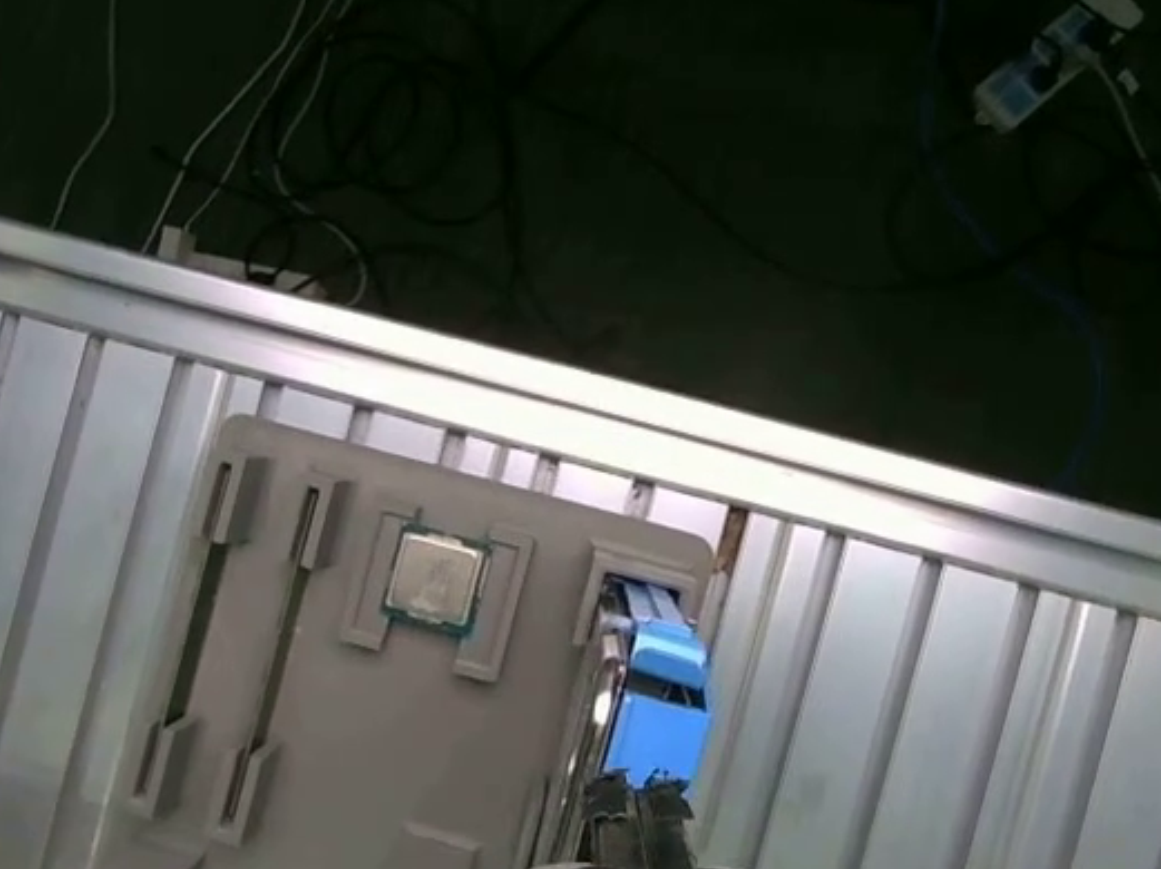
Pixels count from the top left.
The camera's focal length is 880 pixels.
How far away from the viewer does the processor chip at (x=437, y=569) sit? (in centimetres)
34.3 cm

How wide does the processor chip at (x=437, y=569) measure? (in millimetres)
34 mm

